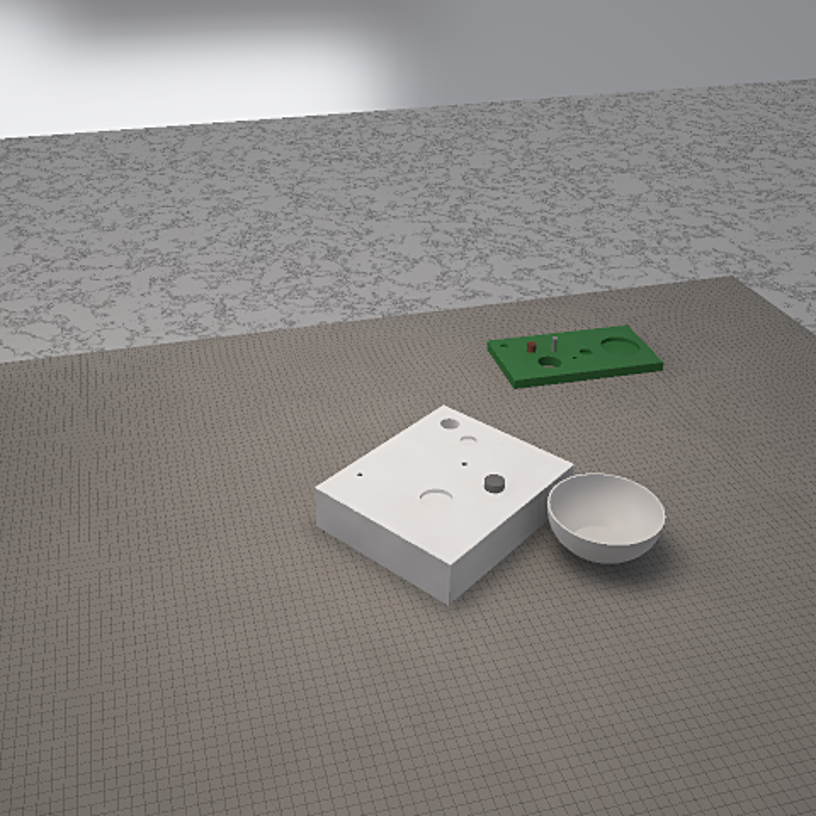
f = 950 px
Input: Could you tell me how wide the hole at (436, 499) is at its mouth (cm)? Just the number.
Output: 2.9
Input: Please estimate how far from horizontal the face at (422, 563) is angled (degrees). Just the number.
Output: 90
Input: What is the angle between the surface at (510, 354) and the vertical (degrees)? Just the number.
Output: 88
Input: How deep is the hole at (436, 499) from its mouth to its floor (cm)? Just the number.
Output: 0.4
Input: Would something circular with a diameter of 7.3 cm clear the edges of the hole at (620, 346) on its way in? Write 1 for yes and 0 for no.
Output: 0
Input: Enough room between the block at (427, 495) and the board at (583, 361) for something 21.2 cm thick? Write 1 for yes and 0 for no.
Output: 0
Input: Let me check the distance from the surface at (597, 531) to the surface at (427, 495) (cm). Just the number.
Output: 15.1
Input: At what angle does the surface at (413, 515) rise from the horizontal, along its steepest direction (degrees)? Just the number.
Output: 1
